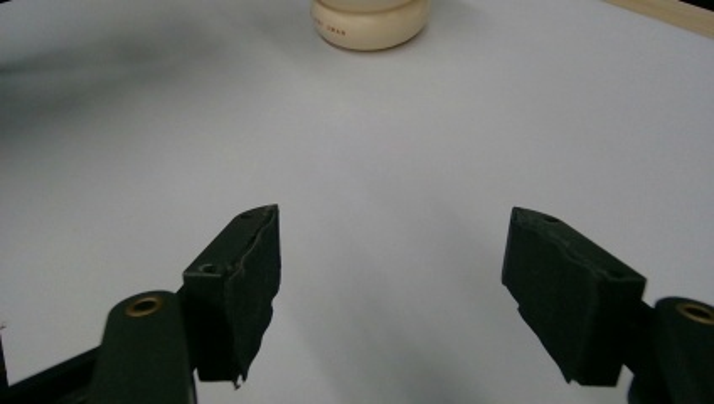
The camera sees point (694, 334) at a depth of 6 cm.
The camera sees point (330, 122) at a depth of 26 cm.
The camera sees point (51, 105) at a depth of 30 cm.
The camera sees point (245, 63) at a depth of 31 cm.
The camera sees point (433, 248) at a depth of 20 cm.
